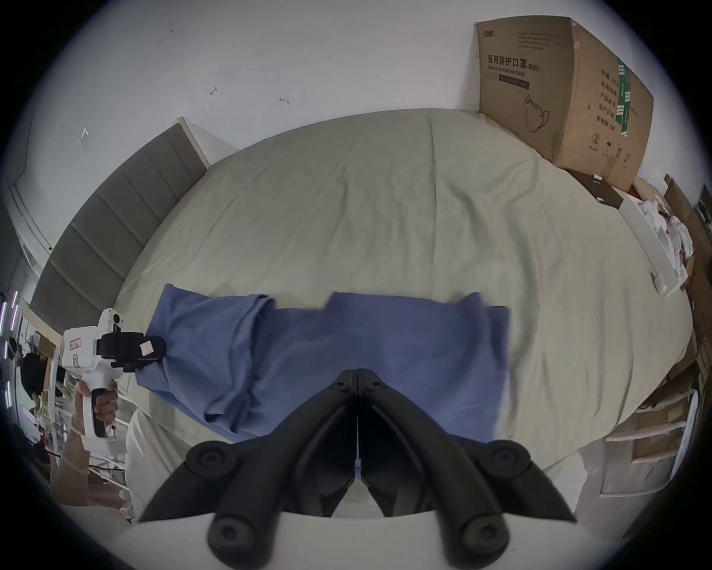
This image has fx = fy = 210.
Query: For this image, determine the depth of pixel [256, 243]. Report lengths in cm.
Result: That's 34.1 cm.
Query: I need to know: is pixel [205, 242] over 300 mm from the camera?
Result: yes
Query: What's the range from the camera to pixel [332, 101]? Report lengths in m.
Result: Roughly 0.722 m from the viewpoint.
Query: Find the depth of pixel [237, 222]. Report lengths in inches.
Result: I'd estimate 15.8 in.
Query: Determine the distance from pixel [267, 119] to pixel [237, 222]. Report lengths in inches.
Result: approx 31.5 in
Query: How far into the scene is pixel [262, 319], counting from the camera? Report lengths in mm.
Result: Approximately 242 mm.
